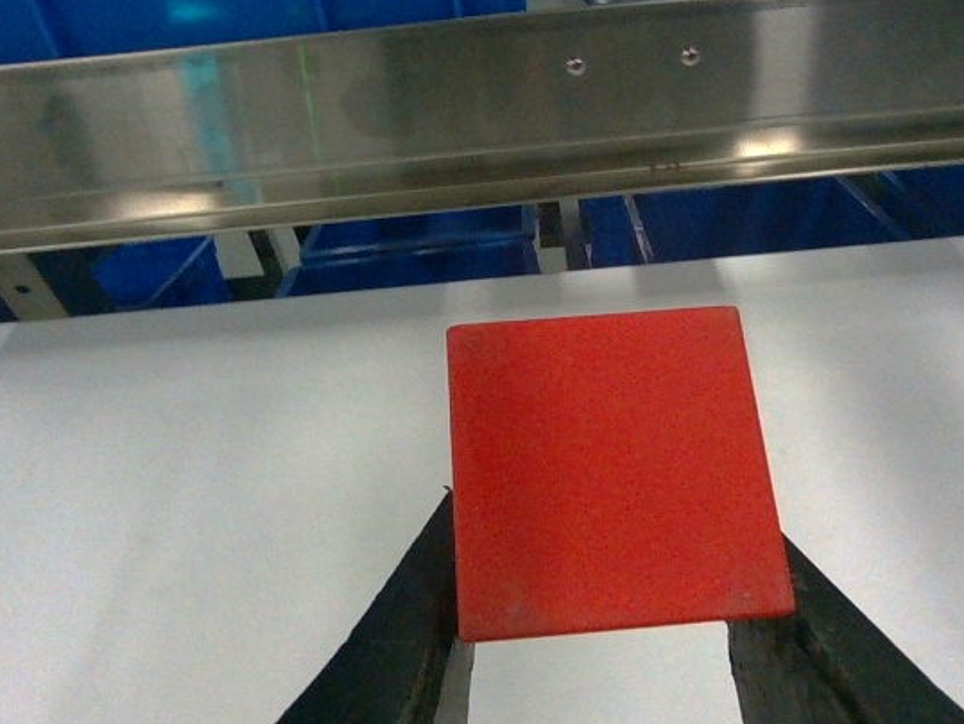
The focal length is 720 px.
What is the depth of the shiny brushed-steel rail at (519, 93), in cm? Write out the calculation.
Physical size ≈ 9.9 cm
Edge pixels: (512, 15), (529, 199)
Size in the image = √((529 − 512)² + (199 − 15)²) = 185 px
Depth = focal length × physical size / size in the image = 720 × 9.9 / 185 = 38.5 cm
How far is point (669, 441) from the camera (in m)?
0.07
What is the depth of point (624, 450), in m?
0.07
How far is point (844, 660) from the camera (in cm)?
6.8
